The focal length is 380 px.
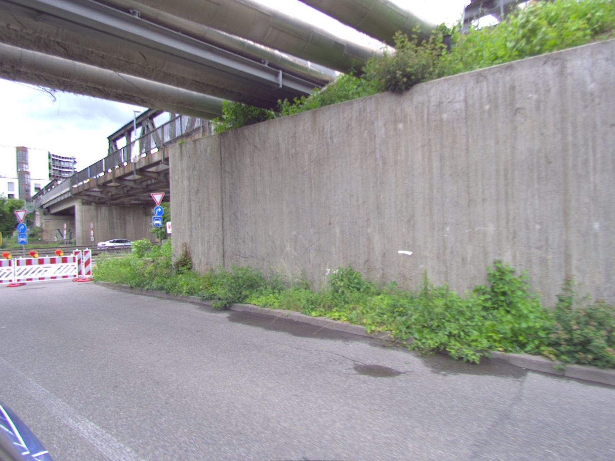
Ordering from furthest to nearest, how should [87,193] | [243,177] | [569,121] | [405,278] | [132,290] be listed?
[87,193], [132,290], [243,177], [405,278], [569,121]

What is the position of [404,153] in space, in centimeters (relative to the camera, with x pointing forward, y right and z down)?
(659, 167, -128)

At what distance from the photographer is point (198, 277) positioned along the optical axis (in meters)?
10.1

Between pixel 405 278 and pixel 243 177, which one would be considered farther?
pixel 243 177

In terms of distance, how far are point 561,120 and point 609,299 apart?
232 cm

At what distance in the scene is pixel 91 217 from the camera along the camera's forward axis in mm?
42392

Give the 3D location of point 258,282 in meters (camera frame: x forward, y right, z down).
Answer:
(8.15, -1.04, 1.07)

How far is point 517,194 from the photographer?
5.42 m

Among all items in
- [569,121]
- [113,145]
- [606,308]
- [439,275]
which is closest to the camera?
[606,308]

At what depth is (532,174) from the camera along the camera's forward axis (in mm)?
5310

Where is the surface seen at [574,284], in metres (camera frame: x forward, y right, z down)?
(5.01, 3.53, 0.69)

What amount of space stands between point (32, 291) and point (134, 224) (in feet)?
111

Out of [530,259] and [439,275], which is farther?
[439,275]

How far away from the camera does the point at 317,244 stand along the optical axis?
26.1 feet

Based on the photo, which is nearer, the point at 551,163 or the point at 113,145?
the point at 551,163

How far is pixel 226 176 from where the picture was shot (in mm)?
10111

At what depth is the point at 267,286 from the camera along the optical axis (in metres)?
8.22

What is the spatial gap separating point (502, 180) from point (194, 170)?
27.5 feet

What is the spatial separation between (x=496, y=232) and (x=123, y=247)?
138 feet

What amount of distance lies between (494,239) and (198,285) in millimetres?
6524

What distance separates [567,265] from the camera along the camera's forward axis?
5059 millimetres

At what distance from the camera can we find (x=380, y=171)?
271 inches

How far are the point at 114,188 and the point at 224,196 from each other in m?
29.0
